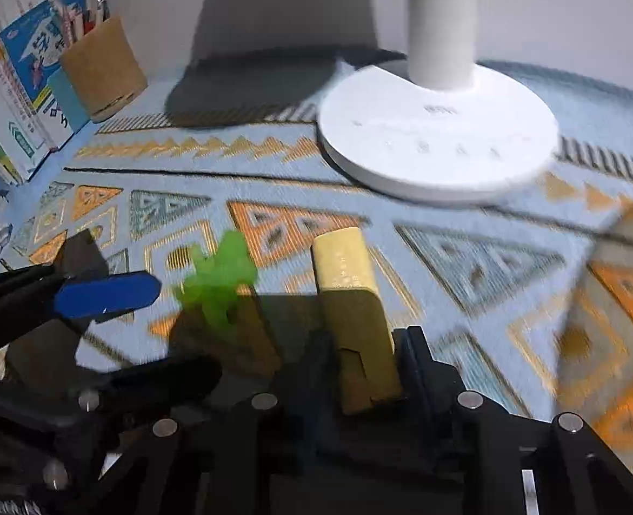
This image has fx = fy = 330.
Question: From this vantage point, how far off is the spot at (604, 336)? Tell me briefly.
Answer: Close to 10.1 cm.

Question: I'm checking: the tan rectangular block located at (353, 302) further than 18 cm from the camera? Yes or no?
Answer: No.

Question: How much is the distance from the spot at (180, 222) to the tan rectangular block located at (353, 302)? Tell me briefly.
Answer: They're about 12.5 cm apart.

Question: From the camera, how far is the spot at (145, 241)? Tell me briefly.
Answer: Approximately 19.2 cm.

Question: Which one's further back, the spot at (425, 220) or the spot at (371, 129)? Tell me briefly.
Answer: The spot at (371, 129), it's more distant.

Question: Kindly provide the distance between the spot at (145, 241) and the spot at (425, 220). Tell me briefly.
Answer: roughly 16.7 cm

Question: what is distance of the spot at (98, 202) to the camera
Tell me briefly.
Answer: I'd estimate 23.5 cm.

